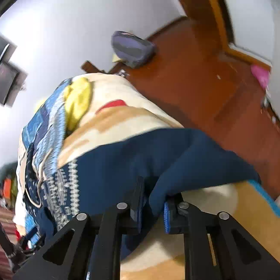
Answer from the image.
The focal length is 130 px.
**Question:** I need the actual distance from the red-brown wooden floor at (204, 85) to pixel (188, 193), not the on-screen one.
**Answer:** 0.809 metres

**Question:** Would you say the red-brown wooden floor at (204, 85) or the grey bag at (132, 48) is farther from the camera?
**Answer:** the grey bag

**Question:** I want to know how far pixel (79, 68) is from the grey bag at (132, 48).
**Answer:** 0.581 metres

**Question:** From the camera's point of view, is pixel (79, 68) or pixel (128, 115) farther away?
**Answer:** pixel (79, 68)

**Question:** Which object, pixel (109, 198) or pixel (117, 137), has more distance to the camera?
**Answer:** pixel (117, 137)

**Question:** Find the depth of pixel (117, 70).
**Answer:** 1.363 metres

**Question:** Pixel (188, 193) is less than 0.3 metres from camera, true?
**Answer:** yes

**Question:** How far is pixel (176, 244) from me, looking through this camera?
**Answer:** 0.087 metres

